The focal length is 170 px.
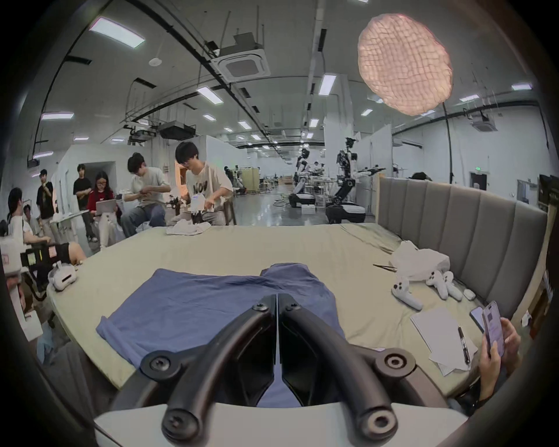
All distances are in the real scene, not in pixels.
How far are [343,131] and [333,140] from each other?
1.784ft

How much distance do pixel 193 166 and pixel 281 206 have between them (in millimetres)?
3383

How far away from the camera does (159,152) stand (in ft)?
19.405

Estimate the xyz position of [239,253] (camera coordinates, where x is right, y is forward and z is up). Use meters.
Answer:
(-0.189, 0.757, -0.140)

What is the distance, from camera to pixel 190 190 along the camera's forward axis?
1.424 metres

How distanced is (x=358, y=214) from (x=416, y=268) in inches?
88.90

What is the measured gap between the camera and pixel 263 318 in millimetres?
75

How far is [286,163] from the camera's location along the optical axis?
725.0cm

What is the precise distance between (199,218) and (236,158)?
7.033 meters

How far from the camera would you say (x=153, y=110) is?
376.9 centimetres

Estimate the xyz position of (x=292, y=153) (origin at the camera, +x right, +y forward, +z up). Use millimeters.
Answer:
(567, 7157, 3255)

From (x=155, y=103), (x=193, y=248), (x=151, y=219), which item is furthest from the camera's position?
(x=155, y=103)

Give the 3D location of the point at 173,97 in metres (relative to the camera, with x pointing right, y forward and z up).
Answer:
(-4.229, 4.377, 5.022)

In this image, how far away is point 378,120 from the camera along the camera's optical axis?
587.6 cm

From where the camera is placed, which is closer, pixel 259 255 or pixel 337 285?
pixel 337 285

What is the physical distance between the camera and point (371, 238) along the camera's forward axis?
85.3 centimetres

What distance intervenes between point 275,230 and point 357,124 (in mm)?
7671

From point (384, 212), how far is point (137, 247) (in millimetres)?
1666

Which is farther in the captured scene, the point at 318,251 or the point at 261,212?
the point at 261,212

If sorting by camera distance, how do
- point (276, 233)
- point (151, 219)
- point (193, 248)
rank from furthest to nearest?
point (151, 219)
point (276, 233)
point (193, 248)

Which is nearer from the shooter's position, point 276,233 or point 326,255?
point 326,255

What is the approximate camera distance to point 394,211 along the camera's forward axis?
0.877 metres

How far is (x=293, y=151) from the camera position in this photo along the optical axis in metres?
7.125
